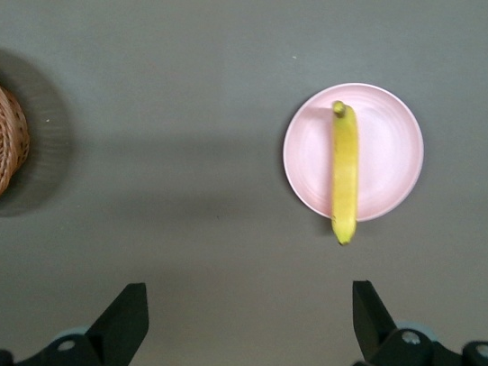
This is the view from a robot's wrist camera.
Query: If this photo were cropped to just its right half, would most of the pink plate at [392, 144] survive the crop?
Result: yes
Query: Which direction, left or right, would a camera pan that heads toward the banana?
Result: right
